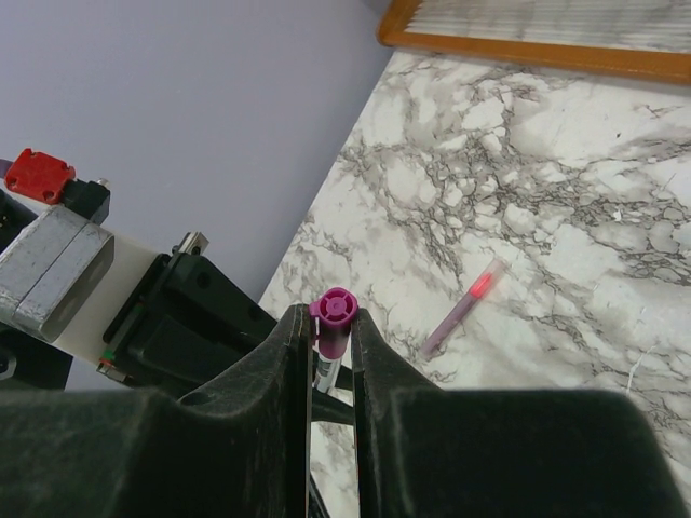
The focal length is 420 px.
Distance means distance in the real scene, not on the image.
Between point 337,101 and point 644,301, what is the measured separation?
1.841 ft

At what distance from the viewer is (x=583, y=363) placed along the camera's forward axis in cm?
30.4

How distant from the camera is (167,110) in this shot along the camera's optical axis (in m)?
0.609

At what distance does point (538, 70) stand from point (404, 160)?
186 millimetres

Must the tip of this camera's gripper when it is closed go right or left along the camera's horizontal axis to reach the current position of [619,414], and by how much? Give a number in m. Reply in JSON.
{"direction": "right", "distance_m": 0.027}

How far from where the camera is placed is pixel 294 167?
725 millimetres

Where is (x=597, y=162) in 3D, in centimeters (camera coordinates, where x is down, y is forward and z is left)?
(-8.2, 34.4, -20.4)

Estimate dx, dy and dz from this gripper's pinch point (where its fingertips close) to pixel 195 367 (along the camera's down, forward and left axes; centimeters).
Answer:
(2.8, 4.3, 6.4)

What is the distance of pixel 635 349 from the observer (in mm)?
282

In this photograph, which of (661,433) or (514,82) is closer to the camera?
(661,433)

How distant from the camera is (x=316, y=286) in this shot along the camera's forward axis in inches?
24.44

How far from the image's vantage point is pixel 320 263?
633 mm

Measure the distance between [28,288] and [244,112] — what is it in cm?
57.4

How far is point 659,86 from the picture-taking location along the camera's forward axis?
12.80 inches

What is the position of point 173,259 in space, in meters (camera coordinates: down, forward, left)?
(-0.001, 0.203, 0.084)

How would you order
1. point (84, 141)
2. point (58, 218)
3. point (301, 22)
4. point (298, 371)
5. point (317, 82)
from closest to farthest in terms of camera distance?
point (298, 371) → point (58, 218) → point (84, 141) → point (301, 22) → point (317, 82)

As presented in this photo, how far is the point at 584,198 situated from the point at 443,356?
7.32 inches

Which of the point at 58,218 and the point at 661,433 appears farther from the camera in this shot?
the point at 661,433

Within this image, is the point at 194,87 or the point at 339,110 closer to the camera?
the point at 194,87

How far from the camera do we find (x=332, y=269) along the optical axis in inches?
23.80

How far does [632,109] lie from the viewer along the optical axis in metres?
0.336

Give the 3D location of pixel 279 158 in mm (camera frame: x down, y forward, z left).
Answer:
(-174, 707, 116)

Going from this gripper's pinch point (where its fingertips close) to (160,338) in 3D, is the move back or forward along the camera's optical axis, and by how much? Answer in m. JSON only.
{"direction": "forward", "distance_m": 0.032}

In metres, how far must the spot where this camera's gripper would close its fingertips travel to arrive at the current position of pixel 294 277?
0.541

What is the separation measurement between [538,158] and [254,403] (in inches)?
15.52

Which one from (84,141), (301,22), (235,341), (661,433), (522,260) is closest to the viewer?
(235,341)

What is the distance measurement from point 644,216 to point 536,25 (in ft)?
0.857
